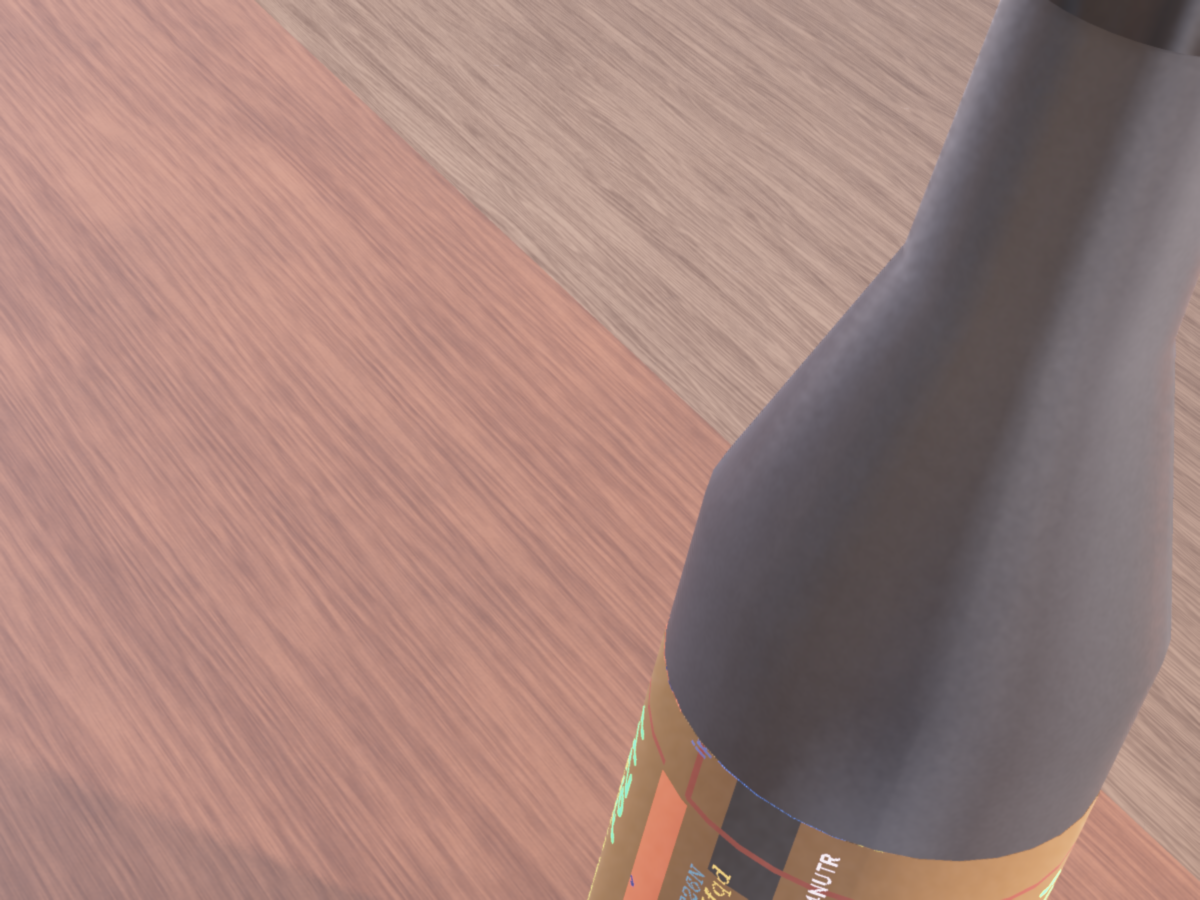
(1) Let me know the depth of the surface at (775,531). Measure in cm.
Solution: 23.0 centimetres
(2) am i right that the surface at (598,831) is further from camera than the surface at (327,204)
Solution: no
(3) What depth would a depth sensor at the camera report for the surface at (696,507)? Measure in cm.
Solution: 47.5 centimetres
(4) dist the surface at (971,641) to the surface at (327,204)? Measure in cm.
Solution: 36.5 centimetres
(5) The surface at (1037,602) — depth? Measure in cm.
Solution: 21.9 centimetres
